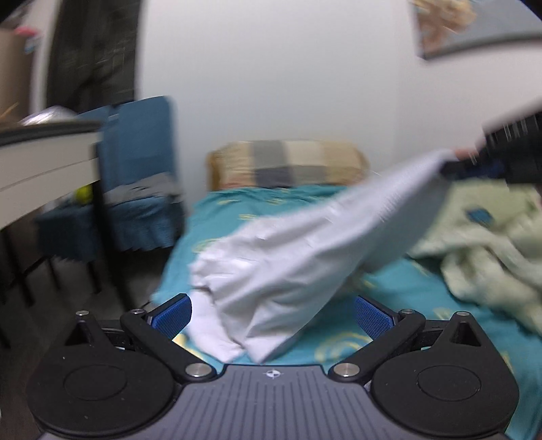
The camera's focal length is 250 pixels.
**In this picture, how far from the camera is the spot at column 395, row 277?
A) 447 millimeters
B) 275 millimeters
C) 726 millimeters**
A) 447 millimeters

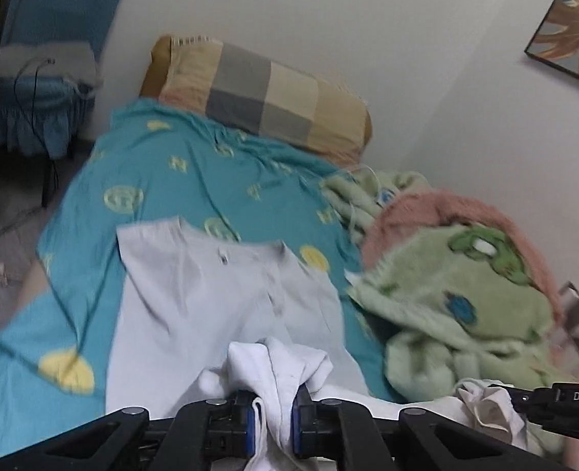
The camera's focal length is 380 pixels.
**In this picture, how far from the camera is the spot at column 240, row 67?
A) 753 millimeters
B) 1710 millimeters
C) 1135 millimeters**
C) 1135 millimeters

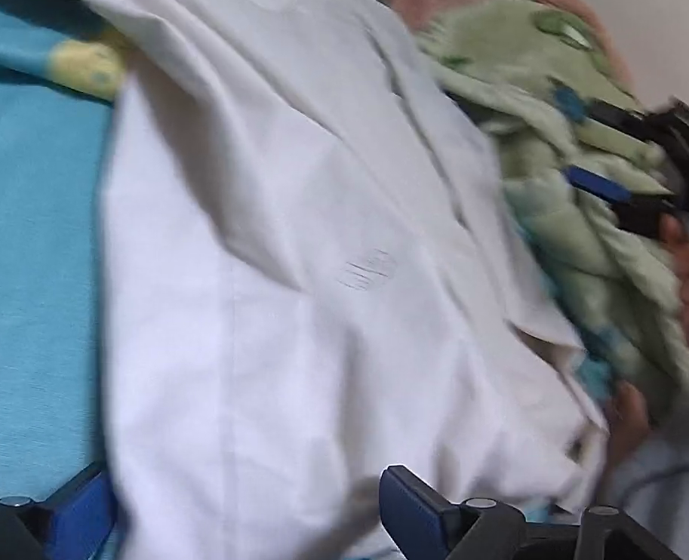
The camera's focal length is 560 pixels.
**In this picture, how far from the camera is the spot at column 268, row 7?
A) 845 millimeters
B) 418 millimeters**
B) 418 millimeters

